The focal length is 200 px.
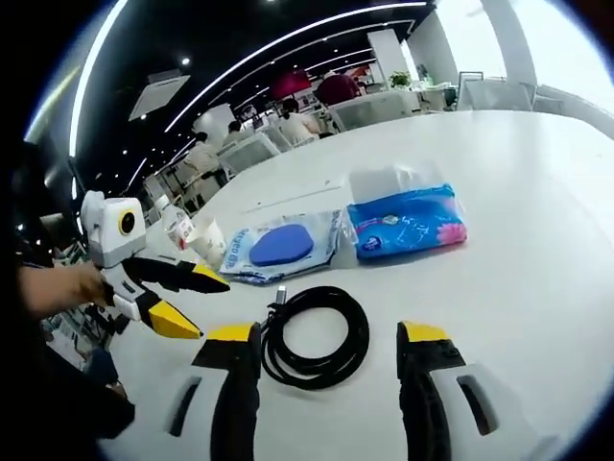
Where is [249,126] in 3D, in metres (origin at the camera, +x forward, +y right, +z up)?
(3.247, -1.394, 2.039)

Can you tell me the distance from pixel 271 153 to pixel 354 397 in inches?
46.33

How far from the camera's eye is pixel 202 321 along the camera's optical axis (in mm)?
264

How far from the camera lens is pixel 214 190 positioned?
3890 millimetres

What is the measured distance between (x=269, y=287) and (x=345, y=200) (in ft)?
0.697

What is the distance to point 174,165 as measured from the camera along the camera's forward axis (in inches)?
163.09

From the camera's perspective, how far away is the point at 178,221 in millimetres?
334

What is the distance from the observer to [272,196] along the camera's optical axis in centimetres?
55.1

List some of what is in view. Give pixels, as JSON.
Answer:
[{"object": "cable", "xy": [317, 336]}]

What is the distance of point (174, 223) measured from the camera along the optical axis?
327 mm

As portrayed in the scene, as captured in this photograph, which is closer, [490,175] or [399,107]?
[490,175]

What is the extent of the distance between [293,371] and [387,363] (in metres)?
0.090

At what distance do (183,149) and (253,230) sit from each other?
610.3cm

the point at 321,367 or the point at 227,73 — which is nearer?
the point at 321,367

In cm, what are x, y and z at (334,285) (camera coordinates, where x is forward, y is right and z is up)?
(23.4, 1.2, -6.0)

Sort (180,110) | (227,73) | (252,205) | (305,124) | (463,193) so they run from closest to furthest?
(463,193) < (252,205) < (305,124) < (227,73) < (180,110)

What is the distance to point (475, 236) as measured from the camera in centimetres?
20.0

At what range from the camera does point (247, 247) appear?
0.344 metres
